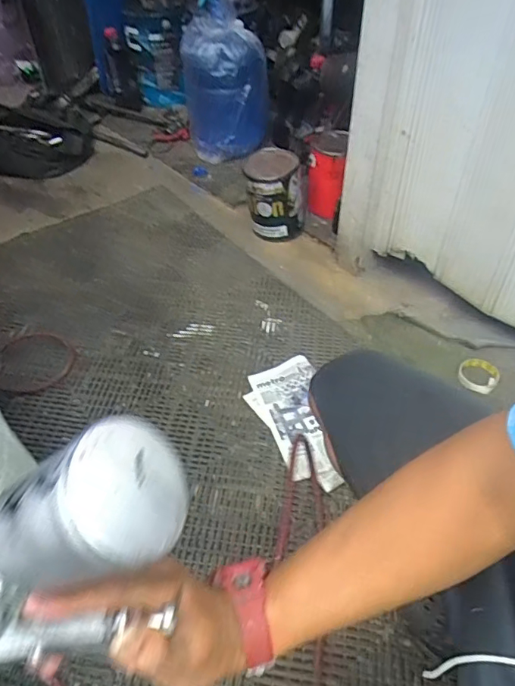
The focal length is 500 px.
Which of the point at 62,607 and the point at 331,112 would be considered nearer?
the point at 62,607

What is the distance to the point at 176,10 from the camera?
6.418ft

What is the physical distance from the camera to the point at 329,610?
375mm

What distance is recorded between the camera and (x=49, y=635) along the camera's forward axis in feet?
0.93

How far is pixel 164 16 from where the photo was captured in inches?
78.01

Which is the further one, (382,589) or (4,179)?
(4,179)

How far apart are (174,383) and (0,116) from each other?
1528 mm

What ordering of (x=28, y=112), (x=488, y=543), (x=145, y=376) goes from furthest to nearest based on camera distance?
1. (x=28, y=112)
2. (x=145, y=376)
3. (x=488, y=543)

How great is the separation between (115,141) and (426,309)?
55.35 inches

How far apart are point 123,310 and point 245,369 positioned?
0.38 metres

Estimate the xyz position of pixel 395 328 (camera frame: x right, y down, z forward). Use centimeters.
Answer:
(34.0, -3.6, 122.0)

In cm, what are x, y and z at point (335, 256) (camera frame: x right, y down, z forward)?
(22.1, -24.5, 139.8)

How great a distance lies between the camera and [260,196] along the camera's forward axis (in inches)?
54.41

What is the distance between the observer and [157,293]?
4.290 ft

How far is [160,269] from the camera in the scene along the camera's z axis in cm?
137.3

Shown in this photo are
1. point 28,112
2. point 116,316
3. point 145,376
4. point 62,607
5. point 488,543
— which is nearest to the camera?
point 62,607

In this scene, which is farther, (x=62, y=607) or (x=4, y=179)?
(x=4, y=179)

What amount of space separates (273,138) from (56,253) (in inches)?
35.34

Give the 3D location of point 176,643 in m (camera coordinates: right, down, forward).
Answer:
(-0.053, 0.196, 0.322)

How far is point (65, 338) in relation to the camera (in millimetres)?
1176

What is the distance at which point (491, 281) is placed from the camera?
3.607 ft

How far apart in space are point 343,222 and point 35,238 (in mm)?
899

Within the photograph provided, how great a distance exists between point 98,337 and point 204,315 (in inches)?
10.21
